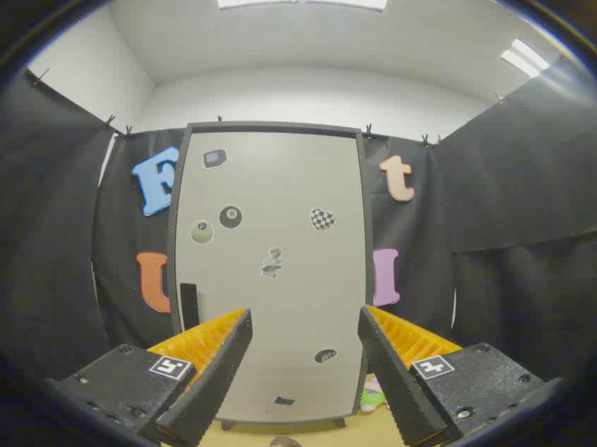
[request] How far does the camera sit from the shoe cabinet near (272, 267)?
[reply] 0.396 m
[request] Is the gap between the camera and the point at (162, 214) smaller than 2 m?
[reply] Yes
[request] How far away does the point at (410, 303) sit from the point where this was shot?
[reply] 1.080 m
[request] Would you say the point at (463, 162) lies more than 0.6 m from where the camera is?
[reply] Yes
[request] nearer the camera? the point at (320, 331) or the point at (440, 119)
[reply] The point at (320, 331)
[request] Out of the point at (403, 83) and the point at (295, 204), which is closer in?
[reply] The point at (295, 204)
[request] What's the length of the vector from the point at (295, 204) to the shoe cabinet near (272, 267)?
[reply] 0.138 m
